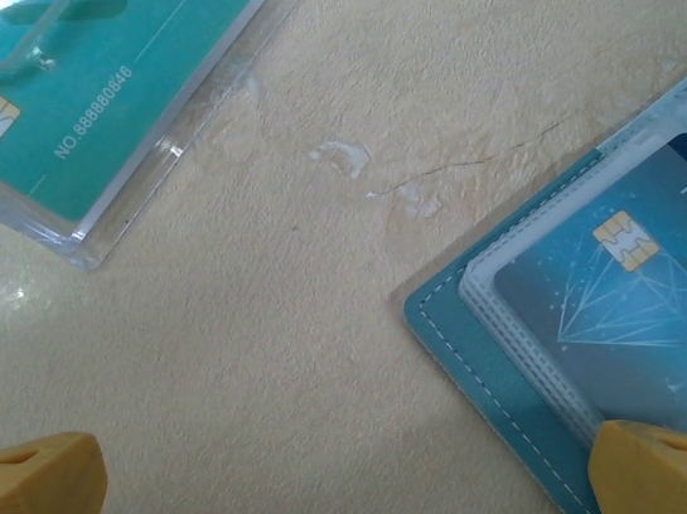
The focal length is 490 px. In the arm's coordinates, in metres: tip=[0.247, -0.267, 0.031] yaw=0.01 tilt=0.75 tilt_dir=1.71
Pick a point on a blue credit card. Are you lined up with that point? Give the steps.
Blue credit card: pixel (629, 294)
Spot straight below the gripper: (350, 443)
Gap right in the picture: about 0.058 m
Gap up in the picture: about 0.029 m
Picture right, in the arm's axes = (cos(yaw), sin(yaw)) = (cos(0.01), sin(0.01)) = (1.000, 0.010)
Picture up, in the arm's axes = (-sin(yaw), cos(yaw)) = (-0.010, 1.000)
Move = gap right * picture right + gap up * picture up = 0.058 * (1.000, 0.010) + 0.029 * (-0.010, 1.000) = (0.058, 0.030) m
Target = tip + move = (0.247, -0.267) + (0.058, 0.030) = (0.305, -0.237) m
Distance to move = sqrt(0.058^2 + 0.030^2) = 0.065 m
Lined up (within 0.02 m)? 0.065 >= 0.02, so no
